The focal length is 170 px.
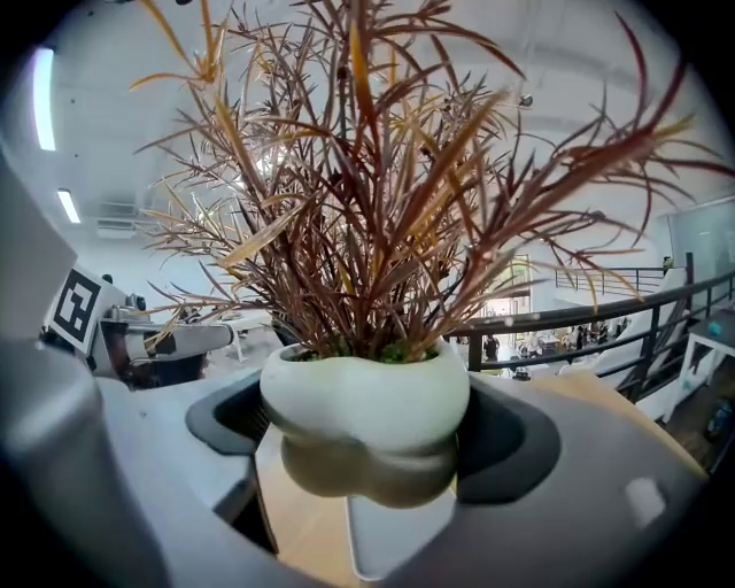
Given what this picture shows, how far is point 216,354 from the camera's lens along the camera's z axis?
2.956 meters

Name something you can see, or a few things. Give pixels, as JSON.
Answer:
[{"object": "white rounded pot", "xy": [365, 396]}, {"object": "grey tray", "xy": [402, 541]}]
